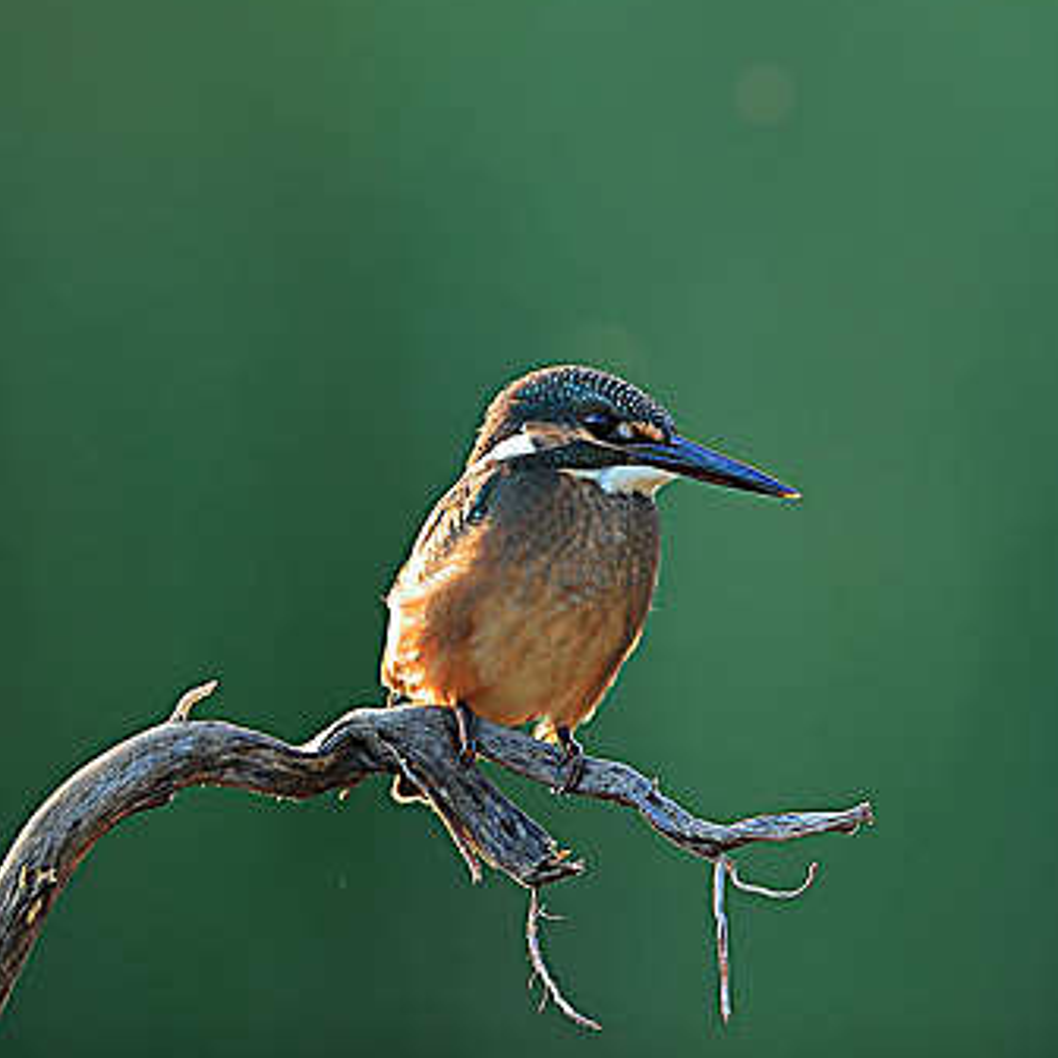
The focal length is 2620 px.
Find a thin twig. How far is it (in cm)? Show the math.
Pixel: (722, 936)
Edge pixels: (719, 861), (725, 1021)
Apparent span = sqrt((725 - 719)^2 + (1021 - 861)^2) = 160 px
True span ≈ 3.4 cm
Distance from the camera = focal length * true span / apparent span = 2620 * 3.4 / 160 = 55.7 cm
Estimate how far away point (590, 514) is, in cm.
62.4
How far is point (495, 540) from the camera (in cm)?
61.9
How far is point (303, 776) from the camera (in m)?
0.55
